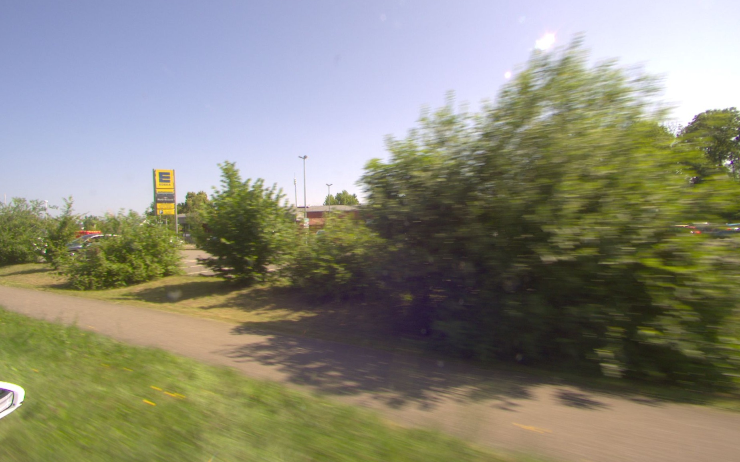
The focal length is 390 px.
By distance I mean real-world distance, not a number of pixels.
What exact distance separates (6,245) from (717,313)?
1208 inches

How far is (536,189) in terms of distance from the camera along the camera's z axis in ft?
15.7

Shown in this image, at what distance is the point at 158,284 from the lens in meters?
13.2

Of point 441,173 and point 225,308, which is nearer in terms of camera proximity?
point 441,173

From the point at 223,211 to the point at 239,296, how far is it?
273cm

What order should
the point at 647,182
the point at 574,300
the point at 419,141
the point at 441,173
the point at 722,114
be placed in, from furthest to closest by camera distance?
the point at 441,173 > the point at 419,141 > the point at 574,300 > the point at 647,182 > the point at 722,114

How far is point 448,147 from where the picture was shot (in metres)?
6.05

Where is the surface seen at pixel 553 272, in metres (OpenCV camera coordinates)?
(2.26, 0.49, 4.81)

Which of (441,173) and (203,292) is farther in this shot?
(203,292)

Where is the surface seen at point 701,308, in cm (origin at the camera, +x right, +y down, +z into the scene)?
(384, 86, 453)

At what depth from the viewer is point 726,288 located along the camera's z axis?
14.1ft

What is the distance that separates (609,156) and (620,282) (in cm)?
170

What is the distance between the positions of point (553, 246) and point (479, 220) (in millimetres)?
1370

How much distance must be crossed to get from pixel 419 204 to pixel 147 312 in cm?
643

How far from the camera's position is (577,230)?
200 inches

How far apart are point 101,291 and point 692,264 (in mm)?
14801

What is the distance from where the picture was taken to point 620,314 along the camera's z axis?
4821 millimetres

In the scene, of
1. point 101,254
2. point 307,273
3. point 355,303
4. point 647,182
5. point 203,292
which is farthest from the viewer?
point 101,254

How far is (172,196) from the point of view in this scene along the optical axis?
4172 cm

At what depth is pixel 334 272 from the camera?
940 centimetres

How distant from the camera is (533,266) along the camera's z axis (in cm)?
502

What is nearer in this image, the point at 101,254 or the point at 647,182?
the point at 647,182

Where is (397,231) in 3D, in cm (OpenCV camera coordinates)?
(47, 1, 683)
